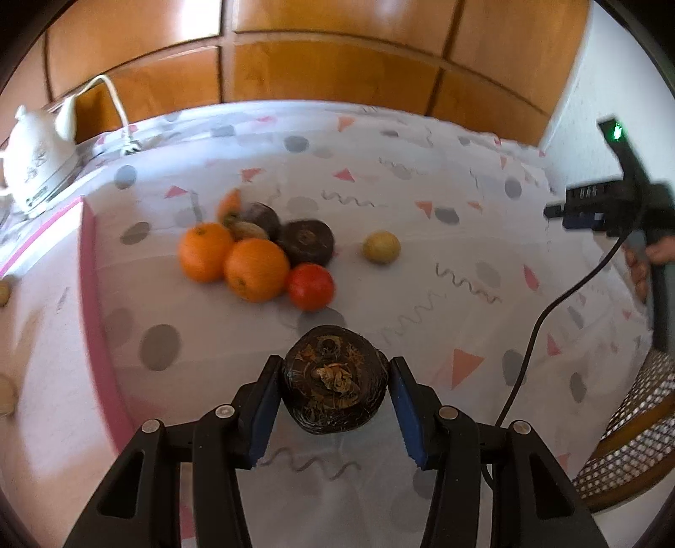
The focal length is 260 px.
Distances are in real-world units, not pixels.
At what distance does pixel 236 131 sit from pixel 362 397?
327 millimetres

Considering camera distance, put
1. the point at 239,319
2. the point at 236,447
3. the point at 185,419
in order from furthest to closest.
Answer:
1. the point at 239,319
2. the point at 185,419
3. the point at 236,447

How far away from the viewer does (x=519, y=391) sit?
0.146m

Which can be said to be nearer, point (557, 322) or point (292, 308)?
point (292, 308)

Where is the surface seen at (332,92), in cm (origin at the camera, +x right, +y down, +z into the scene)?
(-0.6, -35.3, 35.5)

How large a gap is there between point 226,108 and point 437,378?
18.24 inches

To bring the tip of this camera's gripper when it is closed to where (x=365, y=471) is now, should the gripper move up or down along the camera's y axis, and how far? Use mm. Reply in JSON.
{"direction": "down", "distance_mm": 57}

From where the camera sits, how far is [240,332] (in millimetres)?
147

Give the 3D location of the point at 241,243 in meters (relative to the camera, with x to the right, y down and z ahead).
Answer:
(-0.057, -0.031, 0.148)

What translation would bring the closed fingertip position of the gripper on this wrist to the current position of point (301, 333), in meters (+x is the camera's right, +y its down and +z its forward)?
(-0.020, -0.011, 0.023)

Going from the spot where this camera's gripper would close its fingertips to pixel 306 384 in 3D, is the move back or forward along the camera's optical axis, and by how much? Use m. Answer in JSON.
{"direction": "back", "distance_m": 0.035}

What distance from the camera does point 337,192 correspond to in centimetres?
24.7

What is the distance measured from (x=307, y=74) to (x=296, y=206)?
30.3 cm

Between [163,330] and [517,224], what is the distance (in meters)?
0.399

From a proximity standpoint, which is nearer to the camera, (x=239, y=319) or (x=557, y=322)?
(x=239, y=319)

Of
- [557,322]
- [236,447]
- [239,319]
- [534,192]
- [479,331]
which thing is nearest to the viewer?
[236,447]

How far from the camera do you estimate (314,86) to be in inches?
13.33

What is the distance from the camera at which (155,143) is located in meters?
0.283

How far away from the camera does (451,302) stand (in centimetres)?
18.6

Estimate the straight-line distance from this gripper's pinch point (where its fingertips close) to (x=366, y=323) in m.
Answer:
0.043

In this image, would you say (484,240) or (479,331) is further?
(484,240)

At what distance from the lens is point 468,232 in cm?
24.4

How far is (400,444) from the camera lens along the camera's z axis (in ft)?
0.397

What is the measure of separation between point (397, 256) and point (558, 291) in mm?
219

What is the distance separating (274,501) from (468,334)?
16.4 cm

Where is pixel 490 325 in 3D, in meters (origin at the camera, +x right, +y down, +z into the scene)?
(0.123, 0.025, 0.178)

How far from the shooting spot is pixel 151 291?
0.494 feet
